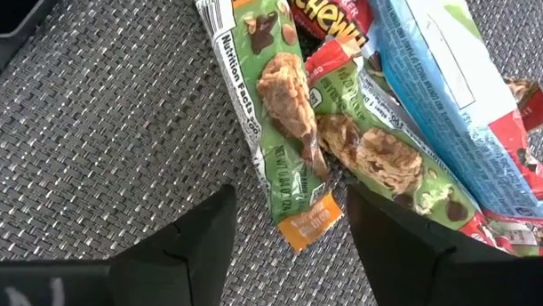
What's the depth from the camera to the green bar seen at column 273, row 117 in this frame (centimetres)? 9.3
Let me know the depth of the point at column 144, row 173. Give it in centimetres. 11.0
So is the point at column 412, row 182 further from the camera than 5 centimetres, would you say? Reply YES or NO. YES.
